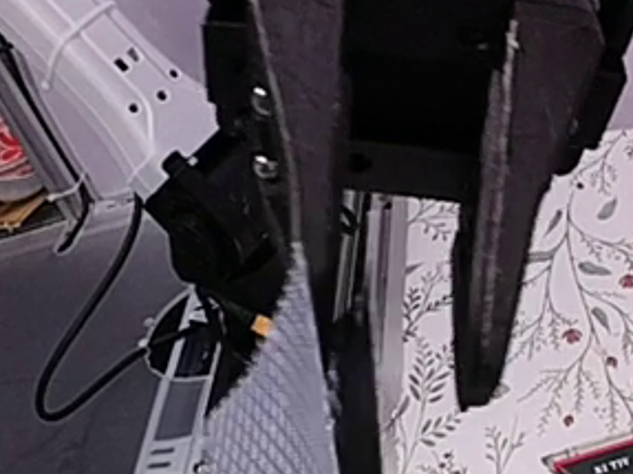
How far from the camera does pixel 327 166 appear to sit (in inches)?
5.31

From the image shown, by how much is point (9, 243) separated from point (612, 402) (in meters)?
0.63

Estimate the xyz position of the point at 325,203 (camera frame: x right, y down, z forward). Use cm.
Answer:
(0.2, -0.6, 13.2)

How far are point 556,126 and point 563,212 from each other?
0.40 metres

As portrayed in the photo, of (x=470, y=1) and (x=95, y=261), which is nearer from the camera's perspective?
(x=470, y=1)

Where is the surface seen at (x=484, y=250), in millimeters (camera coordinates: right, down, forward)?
(30, 2, 132)

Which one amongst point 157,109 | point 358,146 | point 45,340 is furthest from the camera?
point 45,340

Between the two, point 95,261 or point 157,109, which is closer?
point 157,109

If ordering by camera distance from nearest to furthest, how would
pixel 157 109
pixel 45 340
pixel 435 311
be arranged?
pixel 157 109, pixel 435 311, pixel 45 340

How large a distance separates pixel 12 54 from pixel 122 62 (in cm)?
29.5

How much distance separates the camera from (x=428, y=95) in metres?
0.18

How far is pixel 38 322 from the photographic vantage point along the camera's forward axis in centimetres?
62.9

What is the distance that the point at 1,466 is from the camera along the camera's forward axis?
506 millimetres

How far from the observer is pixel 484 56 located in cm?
16.1

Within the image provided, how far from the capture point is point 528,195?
0.440 ft

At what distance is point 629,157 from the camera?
537 millimetres

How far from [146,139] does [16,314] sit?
328 millimetres

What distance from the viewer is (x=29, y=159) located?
2.346 feet

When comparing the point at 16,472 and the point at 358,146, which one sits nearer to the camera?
the point at 358,146

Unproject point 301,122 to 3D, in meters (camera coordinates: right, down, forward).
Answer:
(-0.003, -0.021, 0.138)

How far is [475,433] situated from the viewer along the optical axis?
40.0cm

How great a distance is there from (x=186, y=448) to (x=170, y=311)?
5.49 inches

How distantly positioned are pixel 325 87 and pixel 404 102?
0.05 meters
